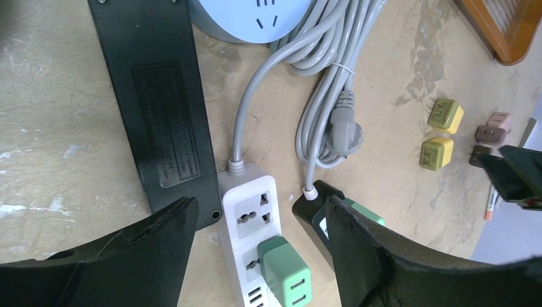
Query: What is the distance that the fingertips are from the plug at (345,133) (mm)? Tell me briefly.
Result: About 122 mm.
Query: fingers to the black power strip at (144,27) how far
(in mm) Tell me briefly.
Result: That's about 113 mm.
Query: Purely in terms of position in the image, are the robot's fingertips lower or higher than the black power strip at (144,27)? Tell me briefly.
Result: In the image, the robot's fingertips appear lower than the black power strip at (144,27).
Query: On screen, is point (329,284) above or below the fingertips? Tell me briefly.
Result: Point (329,284) appears below the fingertips in the picture.
